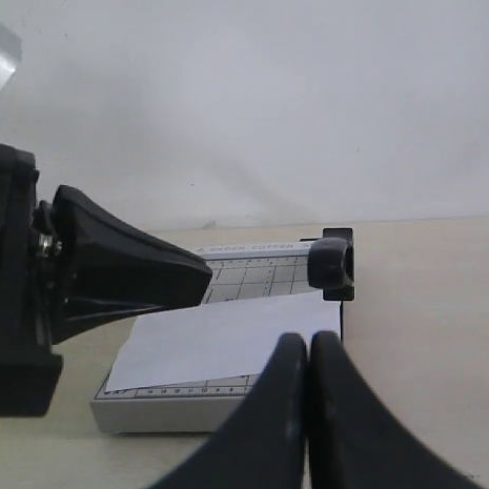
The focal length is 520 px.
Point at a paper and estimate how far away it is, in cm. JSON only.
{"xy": [224, 339], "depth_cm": 42.8}
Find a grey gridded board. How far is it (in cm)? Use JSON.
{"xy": [255, 270], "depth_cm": 52.9}
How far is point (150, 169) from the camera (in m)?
0.69
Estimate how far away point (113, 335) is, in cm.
51.6
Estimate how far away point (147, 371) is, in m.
0.40
